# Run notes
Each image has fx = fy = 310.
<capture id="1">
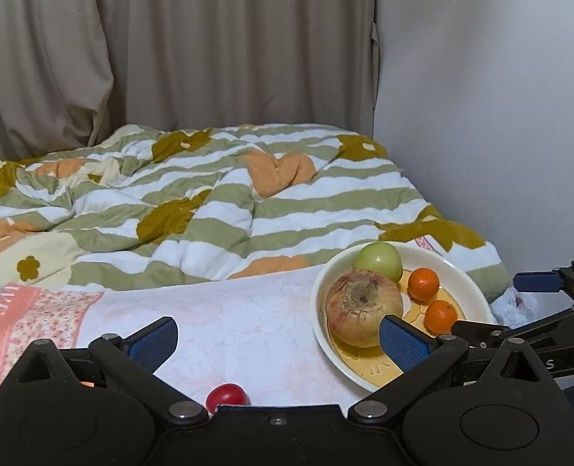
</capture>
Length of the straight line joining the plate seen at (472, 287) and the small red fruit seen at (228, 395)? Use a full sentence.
The straight-line distance between the plate seen at (472, 287) and the small red fruit seen at (228, 395) is 28.4 cm.
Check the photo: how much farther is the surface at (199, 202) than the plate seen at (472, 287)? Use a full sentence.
Along the depth axis, the surface at (199, 202) lies beyond the plate seen at (472, 287) by 45.5 cm.
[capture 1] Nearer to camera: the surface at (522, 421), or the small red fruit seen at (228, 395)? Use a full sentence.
Out of the surface at (522, 421) and the small red fruit seen at (228, 395), closest to the camera is the surface at (522, 421).
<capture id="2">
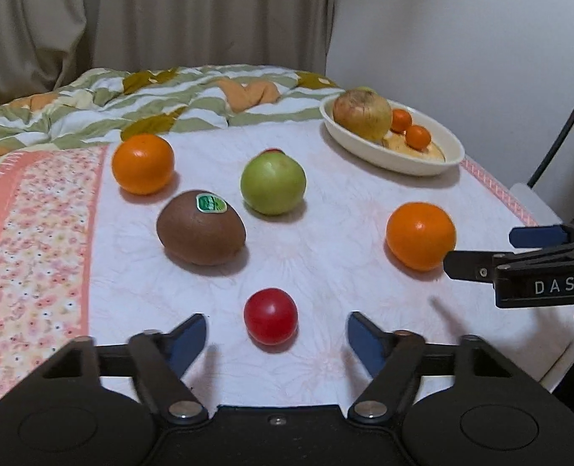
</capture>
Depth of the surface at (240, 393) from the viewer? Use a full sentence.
From where the picture was taken, the surface at (240, 393) is about 15.4 cm away.
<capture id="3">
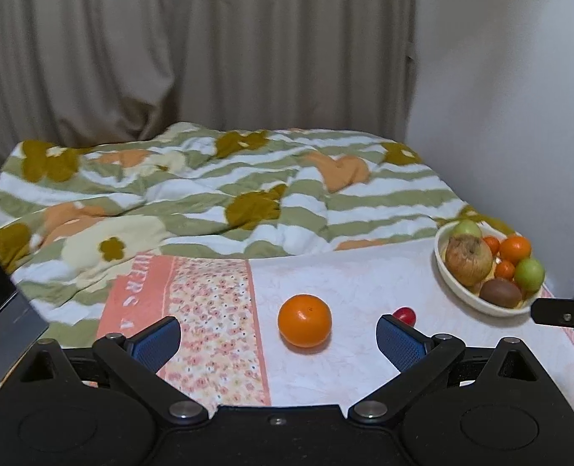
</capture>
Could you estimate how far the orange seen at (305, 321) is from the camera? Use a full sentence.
The orange seen at (305, 321) is at a depth of 31.4 cm.
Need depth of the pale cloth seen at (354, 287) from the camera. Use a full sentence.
The distance between the lens and the pale cloth seen at (354, 287) is 40.6 cm.
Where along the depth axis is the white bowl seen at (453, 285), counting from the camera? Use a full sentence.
The distance from the camera to the white bowl seen at (453, 285) comes out to 37.8 cm.
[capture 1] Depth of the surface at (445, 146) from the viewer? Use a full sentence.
From where the picture was taken, the surface at (445, 146) is about 91.2 cm away.
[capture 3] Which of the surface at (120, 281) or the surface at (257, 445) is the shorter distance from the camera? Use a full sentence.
Checking the surface at (120, 281) against the surface at (257, 445), the one with less depth is the surface at (257, 445).
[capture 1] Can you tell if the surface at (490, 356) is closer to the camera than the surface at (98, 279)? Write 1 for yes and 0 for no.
1
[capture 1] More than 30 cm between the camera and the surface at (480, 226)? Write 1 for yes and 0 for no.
1
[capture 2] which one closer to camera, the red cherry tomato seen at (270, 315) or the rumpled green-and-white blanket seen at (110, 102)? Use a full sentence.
Between the red cherry tomato seen at (270, 315) and the rumpled green-and-white blanket seen at (110, 102), the one that comes first in depth is the red cherry tomato.
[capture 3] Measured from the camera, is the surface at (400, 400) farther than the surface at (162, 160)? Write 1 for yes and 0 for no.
0
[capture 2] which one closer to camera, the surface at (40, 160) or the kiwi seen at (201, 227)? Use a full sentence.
Checking the surface at (40, 160) against the kiwi seen at (201, 227), the one with less depth is the kiwi seen at (201, 227).
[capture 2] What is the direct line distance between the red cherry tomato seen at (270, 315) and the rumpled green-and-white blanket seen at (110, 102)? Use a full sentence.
Measured point to point, the red cherry tomato seen at (270, 315) and the rumpled green-and-white blanket seen at (110, 102) are 102.7 cm apart.
